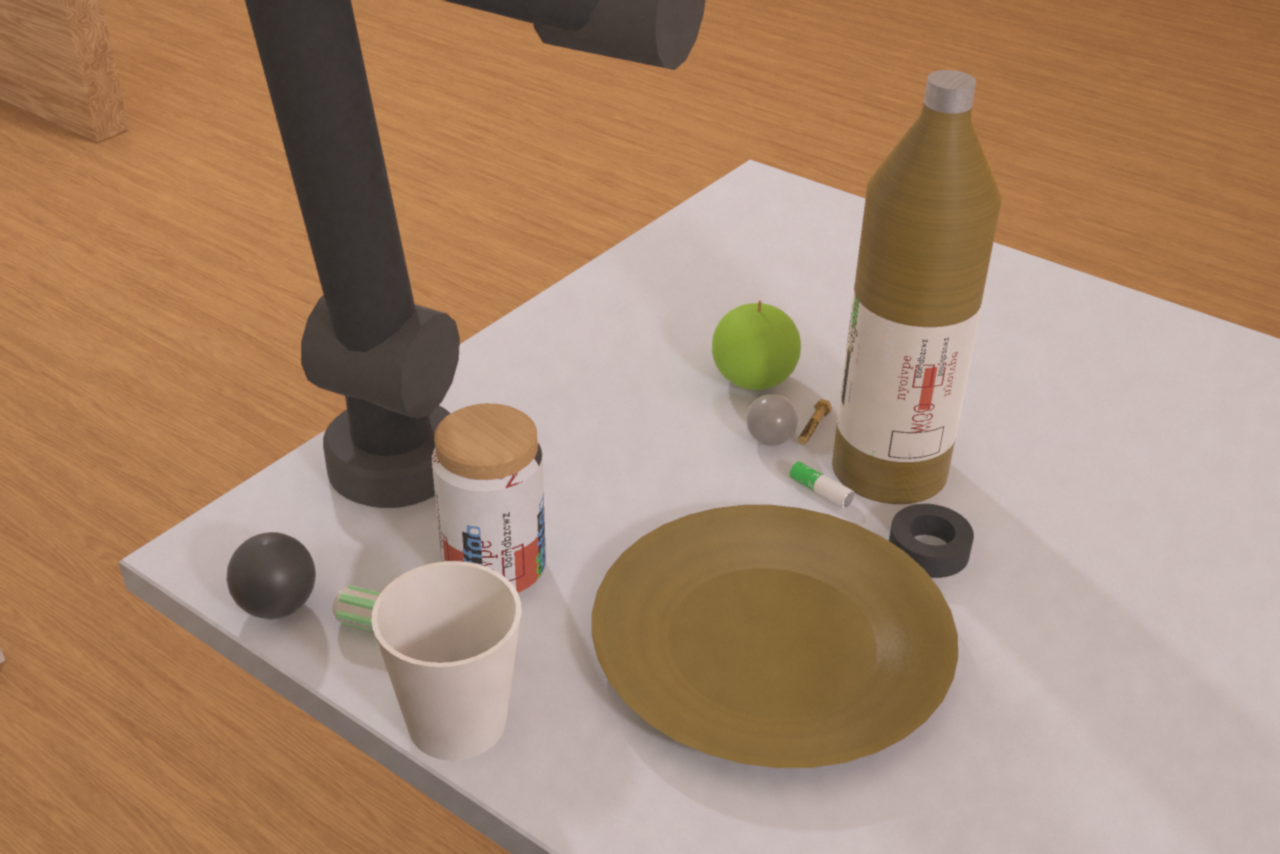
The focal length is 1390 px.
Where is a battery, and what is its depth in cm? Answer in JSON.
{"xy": [821, 484], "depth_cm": 102.2}
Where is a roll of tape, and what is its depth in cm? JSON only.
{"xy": [937, 527], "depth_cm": 99.0}
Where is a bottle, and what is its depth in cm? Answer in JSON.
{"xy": [916, 302], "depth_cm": 92.0}
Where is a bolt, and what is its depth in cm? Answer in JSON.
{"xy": [814, 420], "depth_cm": 108.8}
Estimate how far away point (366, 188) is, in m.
0.86
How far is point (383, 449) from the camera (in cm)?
100.0
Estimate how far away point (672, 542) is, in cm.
96.3
